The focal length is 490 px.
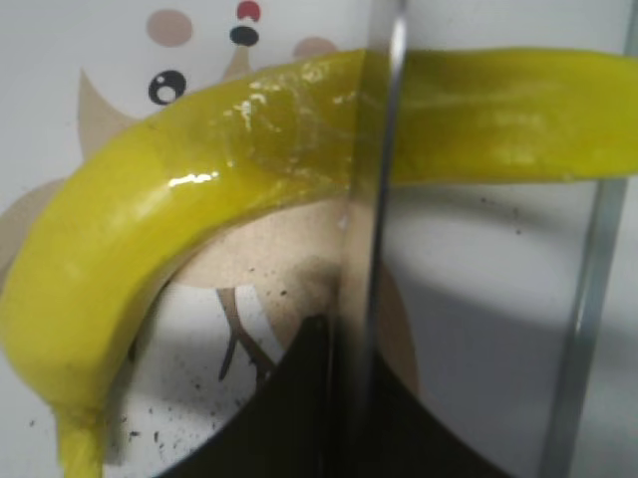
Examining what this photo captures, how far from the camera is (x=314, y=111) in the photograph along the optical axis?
105 millimetres

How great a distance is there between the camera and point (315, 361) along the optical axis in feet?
0.308

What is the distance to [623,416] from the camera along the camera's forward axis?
145 mm

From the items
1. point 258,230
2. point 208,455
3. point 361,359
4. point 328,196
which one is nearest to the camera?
point 208,455

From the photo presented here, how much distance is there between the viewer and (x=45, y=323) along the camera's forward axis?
0.370ft

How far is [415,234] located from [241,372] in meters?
0.063

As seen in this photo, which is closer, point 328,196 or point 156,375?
point 328,196

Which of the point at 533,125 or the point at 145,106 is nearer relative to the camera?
the point at 533,125

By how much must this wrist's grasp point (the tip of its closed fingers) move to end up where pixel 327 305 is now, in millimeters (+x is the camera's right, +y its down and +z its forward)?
(-1, -9, 18)

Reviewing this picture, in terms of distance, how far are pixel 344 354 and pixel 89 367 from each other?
65 mm

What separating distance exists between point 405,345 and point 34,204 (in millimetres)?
113

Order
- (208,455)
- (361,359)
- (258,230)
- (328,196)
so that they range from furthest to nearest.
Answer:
(258,230), (328,196), (361,359), (208,455)

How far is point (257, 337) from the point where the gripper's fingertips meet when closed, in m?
0.028

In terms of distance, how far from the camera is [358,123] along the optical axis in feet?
0.339

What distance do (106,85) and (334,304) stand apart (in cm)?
9.0

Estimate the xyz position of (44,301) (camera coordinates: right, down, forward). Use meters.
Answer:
(-0.063, 0.017, 0.111)

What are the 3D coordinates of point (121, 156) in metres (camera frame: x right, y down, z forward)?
(-0.044, -0.015, 0.107)

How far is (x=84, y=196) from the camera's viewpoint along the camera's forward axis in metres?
0.108

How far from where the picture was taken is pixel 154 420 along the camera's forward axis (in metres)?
0.141

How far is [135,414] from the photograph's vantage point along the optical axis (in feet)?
0.464

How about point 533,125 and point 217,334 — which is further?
point 217,334

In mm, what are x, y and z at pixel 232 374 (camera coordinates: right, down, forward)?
(-25, 43, 140)

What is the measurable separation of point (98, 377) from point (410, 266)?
86 millimetres

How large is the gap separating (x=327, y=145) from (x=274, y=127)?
1.2cm

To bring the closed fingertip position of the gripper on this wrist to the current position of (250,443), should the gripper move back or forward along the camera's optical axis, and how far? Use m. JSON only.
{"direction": "back", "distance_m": 0.052}

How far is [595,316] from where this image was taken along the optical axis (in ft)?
0.457

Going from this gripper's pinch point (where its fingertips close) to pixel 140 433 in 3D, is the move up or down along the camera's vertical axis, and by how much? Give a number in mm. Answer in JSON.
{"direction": "down", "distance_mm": 28}
